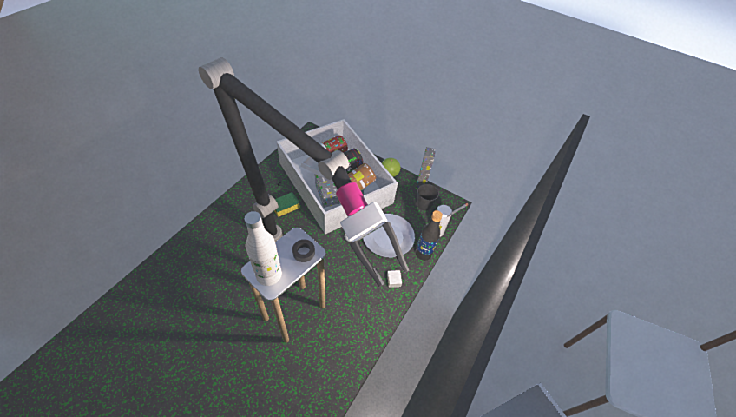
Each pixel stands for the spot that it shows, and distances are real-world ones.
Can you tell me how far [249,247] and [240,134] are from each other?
36.0 cm

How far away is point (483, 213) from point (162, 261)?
2049 mm

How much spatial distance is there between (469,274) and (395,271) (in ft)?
4.010

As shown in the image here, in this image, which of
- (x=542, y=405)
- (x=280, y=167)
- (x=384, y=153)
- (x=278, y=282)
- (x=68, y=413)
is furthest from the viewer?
(x=384, y=153)

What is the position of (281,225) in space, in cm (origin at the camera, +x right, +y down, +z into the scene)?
(-31.4, 6.2, 137.9)

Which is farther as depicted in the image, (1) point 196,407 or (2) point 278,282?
(1) point 196,407

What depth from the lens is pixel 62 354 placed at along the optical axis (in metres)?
1.062

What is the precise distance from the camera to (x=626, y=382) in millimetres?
1568

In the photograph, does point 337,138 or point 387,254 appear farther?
point 337,138

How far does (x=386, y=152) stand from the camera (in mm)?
2953

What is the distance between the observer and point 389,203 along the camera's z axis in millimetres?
1464

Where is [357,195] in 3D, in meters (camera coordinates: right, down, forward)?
(-0.026, -0.033, 0.916)

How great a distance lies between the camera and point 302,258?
3.017 ft

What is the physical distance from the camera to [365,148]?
1.488 m

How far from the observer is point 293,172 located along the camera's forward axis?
1.421 m

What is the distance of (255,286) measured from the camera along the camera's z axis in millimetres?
887

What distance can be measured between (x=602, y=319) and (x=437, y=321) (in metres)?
0.813

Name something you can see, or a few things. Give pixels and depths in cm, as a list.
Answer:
- block (394, 279): 125.1 cm
- sponge (286, 204): 139.6 cm
- bottle (261, 251): 77.7 cm
- plate (382, 241): 136.5 cm
